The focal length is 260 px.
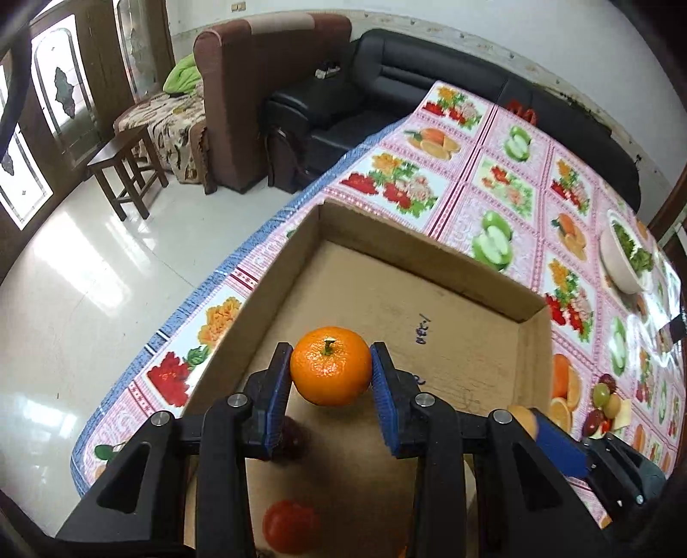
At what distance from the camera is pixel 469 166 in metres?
0.298

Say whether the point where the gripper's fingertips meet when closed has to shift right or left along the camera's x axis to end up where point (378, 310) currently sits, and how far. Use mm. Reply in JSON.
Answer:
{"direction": "right", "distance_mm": 33}

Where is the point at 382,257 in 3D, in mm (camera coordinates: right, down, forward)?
(41, -19, 204)

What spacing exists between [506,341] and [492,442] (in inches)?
6.24

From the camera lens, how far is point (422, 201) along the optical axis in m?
0.255

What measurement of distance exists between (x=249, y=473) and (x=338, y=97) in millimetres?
1348

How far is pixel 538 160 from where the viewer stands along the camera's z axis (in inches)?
11.89

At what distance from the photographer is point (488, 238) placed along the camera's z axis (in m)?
0.238

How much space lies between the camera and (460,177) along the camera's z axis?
0.281m

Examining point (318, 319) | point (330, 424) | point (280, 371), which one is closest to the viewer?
point (280, 371)

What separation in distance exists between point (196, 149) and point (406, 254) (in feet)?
4.592

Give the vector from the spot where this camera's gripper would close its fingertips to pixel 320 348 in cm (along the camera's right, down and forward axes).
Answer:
(-0.4, -0.8, -2.6)

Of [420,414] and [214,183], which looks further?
[214,183]

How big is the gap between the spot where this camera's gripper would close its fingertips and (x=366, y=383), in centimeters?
3.0

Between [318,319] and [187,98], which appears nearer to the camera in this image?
[318,319]

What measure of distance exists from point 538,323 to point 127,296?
4.792 feet

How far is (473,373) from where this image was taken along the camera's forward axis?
163 millimetres

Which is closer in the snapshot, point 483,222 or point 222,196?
point 483,222

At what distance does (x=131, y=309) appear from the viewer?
996 millimetres

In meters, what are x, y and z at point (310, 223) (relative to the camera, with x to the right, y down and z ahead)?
(-0.014, -0.041, 0.184)

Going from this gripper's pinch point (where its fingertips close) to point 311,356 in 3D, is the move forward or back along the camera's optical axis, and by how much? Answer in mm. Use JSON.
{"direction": "back", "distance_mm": 27}

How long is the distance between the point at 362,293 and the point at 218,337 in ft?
0.351

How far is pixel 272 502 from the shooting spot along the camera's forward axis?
0.112 m

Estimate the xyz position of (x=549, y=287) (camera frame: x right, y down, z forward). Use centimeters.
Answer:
(23.6, 0.6, 21.3)

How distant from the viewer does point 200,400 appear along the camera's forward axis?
0.117m

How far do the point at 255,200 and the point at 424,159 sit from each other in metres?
1.228

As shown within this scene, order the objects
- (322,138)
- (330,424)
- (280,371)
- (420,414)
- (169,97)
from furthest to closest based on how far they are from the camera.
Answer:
1. (169,97)
2. (322,138)
3. (330,424)
4. (280,371)
5. (420,414)
